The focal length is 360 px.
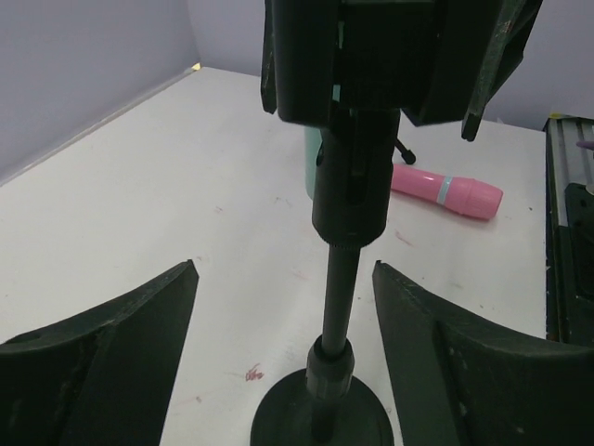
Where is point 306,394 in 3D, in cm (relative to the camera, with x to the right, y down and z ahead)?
(0.6, 13.6, 29.6)

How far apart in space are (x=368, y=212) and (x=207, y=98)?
27.26 inches

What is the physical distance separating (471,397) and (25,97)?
0.69m

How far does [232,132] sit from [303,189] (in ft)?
0.65

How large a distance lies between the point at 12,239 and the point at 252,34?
0.59m

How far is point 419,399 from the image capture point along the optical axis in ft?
0.31

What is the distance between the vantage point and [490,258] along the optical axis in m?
0.41

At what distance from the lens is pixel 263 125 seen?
2.071ft

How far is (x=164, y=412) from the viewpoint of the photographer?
0.12 meters

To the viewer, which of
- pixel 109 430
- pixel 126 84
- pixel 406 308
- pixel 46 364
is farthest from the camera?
pixel 126 84

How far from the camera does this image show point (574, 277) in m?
0.39

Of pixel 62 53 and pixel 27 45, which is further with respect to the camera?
pixel 62 53

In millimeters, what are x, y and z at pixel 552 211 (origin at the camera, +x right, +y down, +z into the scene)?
(328, -21, 465)

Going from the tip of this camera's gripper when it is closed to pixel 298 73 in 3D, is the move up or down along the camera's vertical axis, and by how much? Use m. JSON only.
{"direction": "up", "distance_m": 0.049}

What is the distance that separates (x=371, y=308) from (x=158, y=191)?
330mm

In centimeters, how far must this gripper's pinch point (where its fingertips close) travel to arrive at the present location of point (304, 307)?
22.9

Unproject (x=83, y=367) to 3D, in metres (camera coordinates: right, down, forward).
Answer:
(-0.043, 0.028, 0.072)

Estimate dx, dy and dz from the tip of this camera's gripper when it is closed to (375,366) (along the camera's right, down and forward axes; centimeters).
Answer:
(7.4, 10.5, 17.4)

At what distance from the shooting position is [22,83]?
531 millimetres

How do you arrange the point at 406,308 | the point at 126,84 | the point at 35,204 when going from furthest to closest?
the point at 126,84 → the point at 35,204 → the point at 406,308

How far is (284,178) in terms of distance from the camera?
1.712ft

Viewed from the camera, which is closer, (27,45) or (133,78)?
(27,45)

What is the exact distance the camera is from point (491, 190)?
433 mm

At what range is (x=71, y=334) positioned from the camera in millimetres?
77

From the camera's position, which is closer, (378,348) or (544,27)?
(378,348)

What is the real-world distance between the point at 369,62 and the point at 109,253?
1.405 feet

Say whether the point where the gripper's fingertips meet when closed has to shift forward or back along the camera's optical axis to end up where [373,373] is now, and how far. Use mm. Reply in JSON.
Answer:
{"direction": "forward", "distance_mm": 169}
